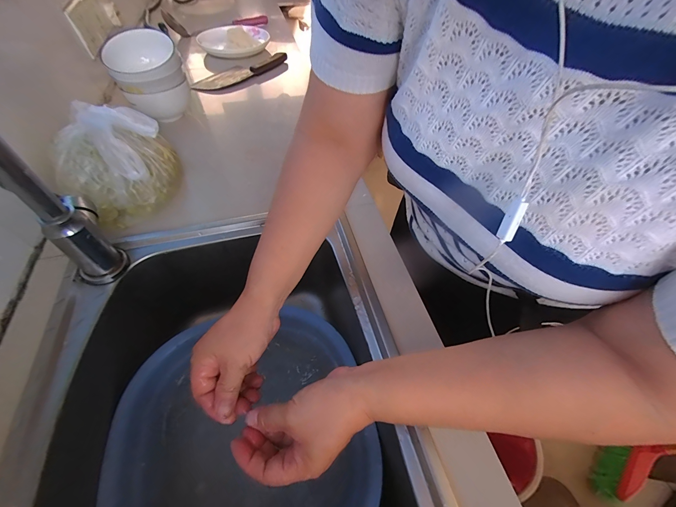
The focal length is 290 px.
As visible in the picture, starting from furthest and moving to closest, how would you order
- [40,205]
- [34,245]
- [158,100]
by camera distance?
[158,100] → [34,245] → [40,205]

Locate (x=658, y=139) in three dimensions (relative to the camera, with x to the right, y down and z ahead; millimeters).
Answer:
(147, -52, 132)

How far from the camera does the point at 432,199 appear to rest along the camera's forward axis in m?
0.255

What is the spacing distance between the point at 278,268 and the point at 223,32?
0.850 metres

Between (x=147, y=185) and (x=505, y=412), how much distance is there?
509 millimetres

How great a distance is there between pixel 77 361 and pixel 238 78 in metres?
0.671

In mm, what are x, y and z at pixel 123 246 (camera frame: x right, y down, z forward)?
(-298, -10, 401)

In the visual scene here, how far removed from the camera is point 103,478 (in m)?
0.324

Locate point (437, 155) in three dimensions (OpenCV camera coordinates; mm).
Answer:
(78, -77, 225)

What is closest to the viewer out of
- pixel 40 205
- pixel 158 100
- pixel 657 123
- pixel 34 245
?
pixel 657 123

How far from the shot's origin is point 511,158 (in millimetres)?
190

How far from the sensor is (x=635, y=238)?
0.508ft

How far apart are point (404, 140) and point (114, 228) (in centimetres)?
43.7

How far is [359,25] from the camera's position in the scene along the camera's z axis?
212 mm

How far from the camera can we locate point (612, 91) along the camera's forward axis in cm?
14.3

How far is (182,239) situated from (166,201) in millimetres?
82

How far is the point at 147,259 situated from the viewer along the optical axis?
404mm

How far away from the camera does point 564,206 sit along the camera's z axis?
0.172 metres

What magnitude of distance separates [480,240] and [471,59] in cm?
12.8

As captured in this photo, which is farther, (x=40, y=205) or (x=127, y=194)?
(x=127, y=194)

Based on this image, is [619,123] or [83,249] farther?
[83,249]

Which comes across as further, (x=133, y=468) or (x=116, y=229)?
(x=116, y=229)

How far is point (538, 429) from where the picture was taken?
202mm
